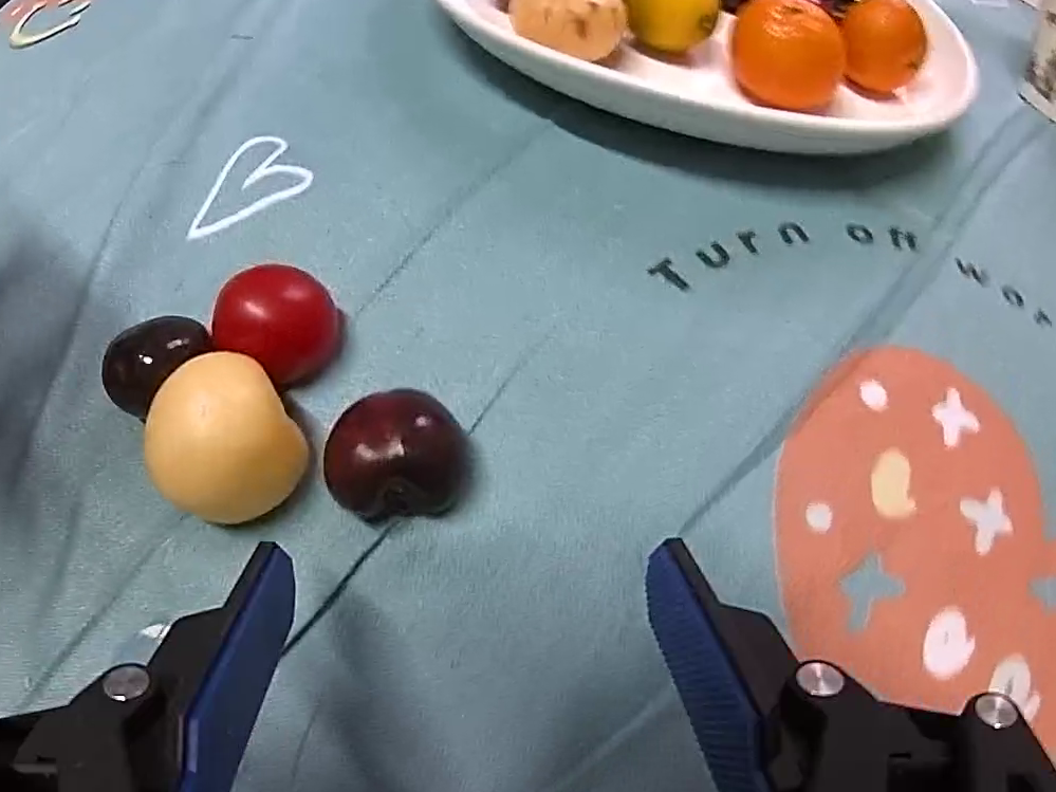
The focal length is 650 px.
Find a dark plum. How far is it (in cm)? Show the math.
Pixel: (394, 455)
Endpoints: (322, 466), (469, 444)
Apparent span = √((469 − 322)² + (466 − 444)²) = 149 px
True span ≈ 3.2 cm
Distance from the camera = focal length × true span / apparent span = 650 × 3.2 / 149 = 14.0 cm
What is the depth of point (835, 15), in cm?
21.3
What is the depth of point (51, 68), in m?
0.271
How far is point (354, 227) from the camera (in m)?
0.192
